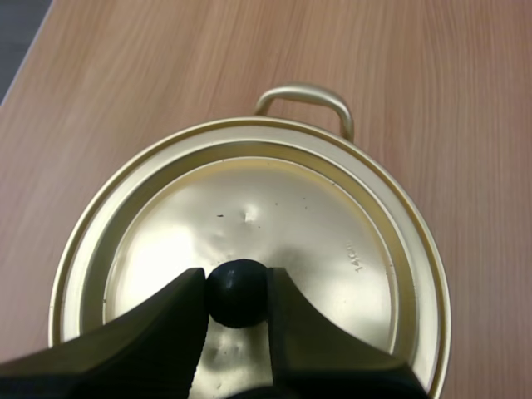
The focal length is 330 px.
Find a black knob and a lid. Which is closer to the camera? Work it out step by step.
Black knob: pixel (237, 286), depth ≈ 11.5 cm
Lid: pixel (279, 193), depth ≈ 15.4 cm
Compare the depths: 11.5 < 15.4
Answer: black knob
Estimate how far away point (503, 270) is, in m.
0.218
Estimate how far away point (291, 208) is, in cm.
15.2
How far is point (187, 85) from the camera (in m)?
0.265
